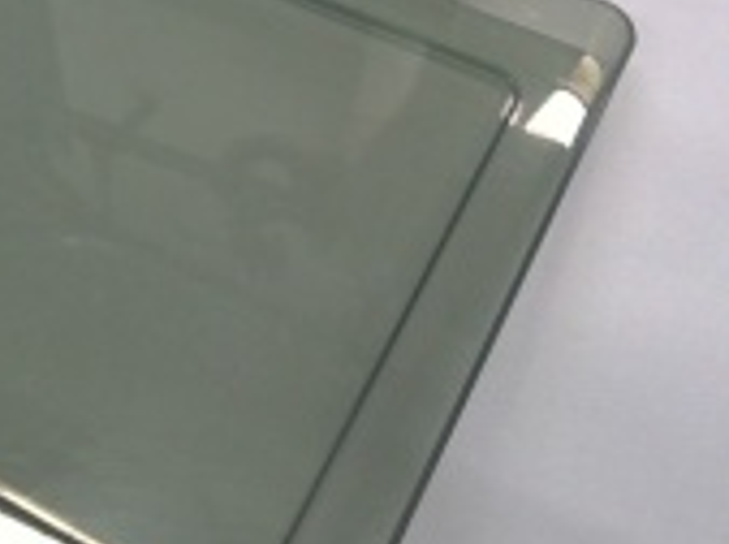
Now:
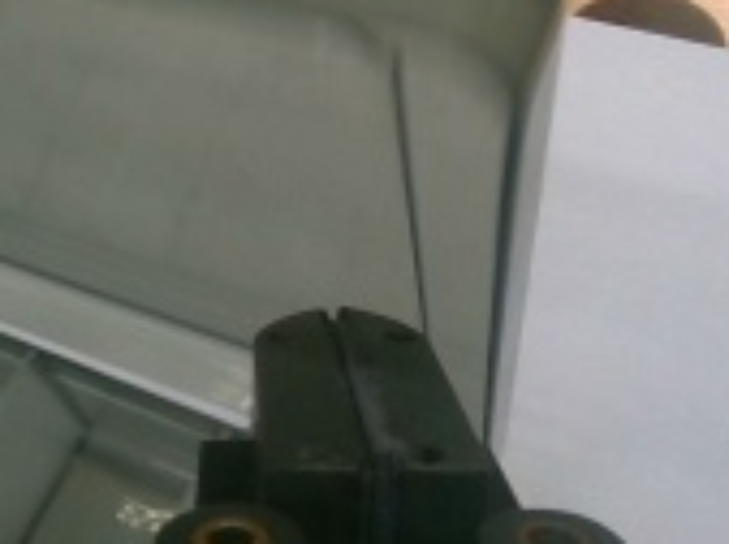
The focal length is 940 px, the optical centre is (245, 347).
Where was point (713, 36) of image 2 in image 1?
out of view
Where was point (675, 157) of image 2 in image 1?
[658, 148]
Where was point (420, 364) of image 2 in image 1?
on the gripper
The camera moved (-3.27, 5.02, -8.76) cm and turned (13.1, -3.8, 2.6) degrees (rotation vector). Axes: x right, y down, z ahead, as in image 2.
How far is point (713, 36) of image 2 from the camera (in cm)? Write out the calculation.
In image 1: out of view, so can't triangulate
Estimated depth ≈ 29.3 cm
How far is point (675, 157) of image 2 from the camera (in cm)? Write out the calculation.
In image 1: (658, 148)
Lens distortion: small
With the camera's turn undone = (658, 148) rotated by (-13.1, 3.8, -2.6) degrees = (719, 343)
Shift in y = 343 − 157 = 186 px
Pixels from centre = 343 − 347 = -4 px
Depth = (focal length × move down − pixels from centre × move ahead) / shift = (940 × 5.02 − (-4) × (-8.76)) / 186 = (4718.8 − 35.04) / 186 = 4683.76 / 186 = 25.2 cm
